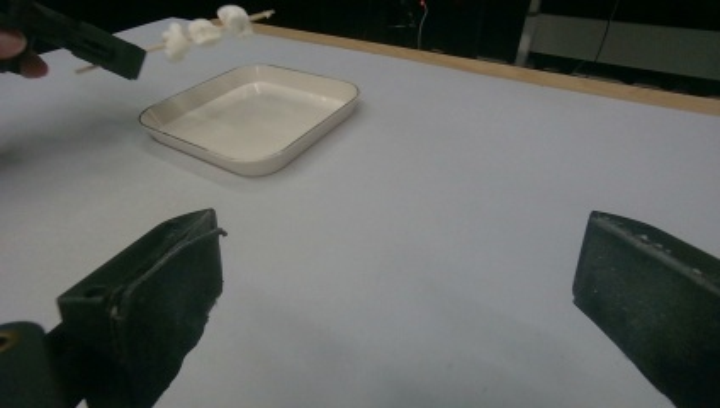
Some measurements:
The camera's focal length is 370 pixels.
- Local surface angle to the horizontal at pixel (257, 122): 0°
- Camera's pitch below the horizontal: 41°
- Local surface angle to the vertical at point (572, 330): 90°
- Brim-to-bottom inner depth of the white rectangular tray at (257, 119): 1.7 centimetres
